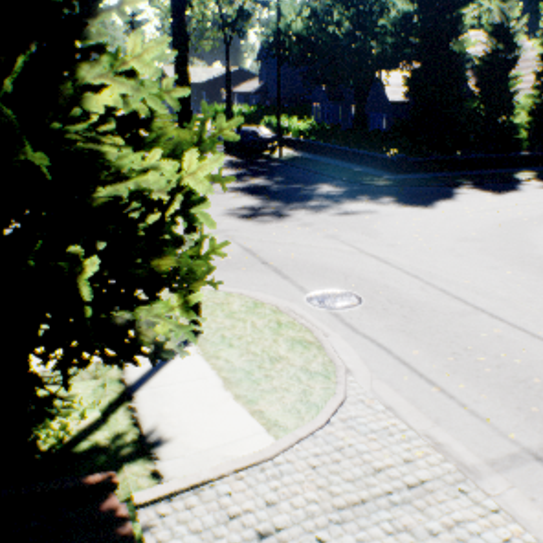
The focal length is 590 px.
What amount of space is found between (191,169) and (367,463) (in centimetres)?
373

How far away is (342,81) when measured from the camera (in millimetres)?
33413

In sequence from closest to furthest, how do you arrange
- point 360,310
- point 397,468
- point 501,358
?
point 397,468
point 501,358
point 360,310

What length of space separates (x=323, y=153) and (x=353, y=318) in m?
26.2

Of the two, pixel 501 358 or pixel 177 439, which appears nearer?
pixel 177 439

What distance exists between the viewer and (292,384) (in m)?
8.21

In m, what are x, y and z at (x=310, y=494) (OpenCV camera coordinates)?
(0.42, 2.31, 6.03)

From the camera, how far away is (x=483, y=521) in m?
5.56

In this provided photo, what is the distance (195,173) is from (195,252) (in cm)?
150

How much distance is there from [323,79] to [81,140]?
29.3 m

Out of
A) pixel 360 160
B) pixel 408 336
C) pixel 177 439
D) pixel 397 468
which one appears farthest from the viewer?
pixel 360 160

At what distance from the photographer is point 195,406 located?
7.72 meters

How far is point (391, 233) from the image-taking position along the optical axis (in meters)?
17.0

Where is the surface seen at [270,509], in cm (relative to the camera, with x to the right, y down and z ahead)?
(1, 238, 586)

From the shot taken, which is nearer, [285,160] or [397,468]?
[397,468]

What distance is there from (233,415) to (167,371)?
5.33 ft

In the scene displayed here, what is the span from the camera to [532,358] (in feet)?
29.5

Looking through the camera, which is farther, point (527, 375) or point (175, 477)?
point (527, 375)

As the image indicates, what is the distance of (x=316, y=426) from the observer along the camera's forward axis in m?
7.17

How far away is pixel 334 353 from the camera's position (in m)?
9.15

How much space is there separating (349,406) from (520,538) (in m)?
2.84

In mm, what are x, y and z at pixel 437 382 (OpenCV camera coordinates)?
(2426, 1619, 8317)

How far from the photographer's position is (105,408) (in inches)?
307
